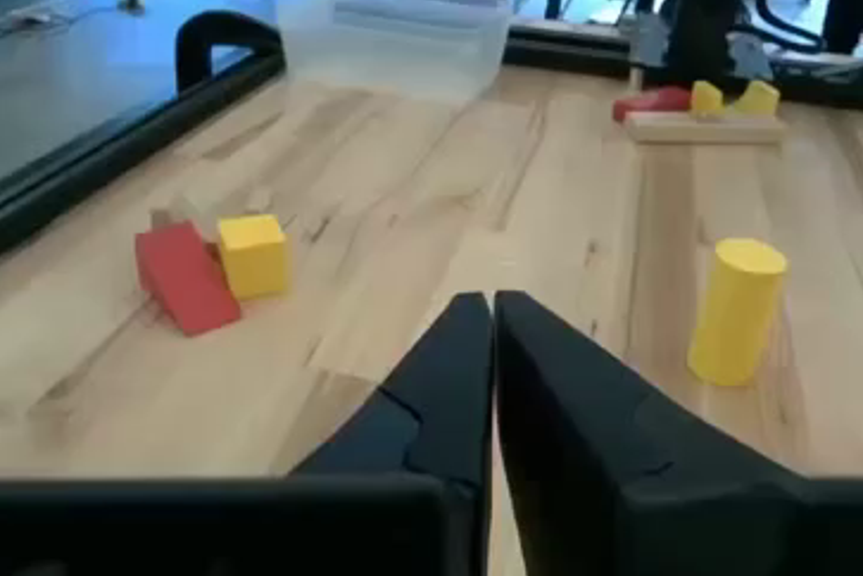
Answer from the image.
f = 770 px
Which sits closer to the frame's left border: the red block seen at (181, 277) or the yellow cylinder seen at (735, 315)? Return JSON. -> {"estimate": "the red block"}
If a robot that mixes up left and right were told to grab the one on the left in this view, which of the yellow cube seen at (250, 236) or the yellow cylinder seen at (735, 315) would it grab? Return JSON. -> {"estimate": "the yellow cylinder"}
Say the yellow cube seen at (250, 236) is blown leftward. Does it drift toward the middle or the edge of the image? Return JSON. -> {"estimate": "the edge"}
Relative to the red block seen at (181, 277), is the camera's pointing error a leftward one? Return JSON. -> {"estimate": "no"}
